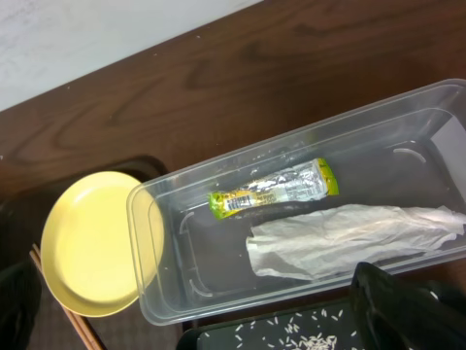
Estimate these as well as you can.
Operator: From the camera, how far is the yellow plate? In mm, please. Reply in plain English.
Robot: The scene depth at the yellow plate is 427mm.
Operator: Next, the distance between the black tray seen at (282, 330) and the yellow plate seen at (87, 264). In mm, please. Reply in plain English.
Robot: The Euclidean distance from the black tray seen at (282, 330) to the yellow plate seen at (87, 264) measures 260mm.
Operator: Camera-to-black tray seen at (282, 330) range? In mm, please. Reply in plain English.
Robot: The scene depth at the black tray seen at (282, 330) is 329mm.
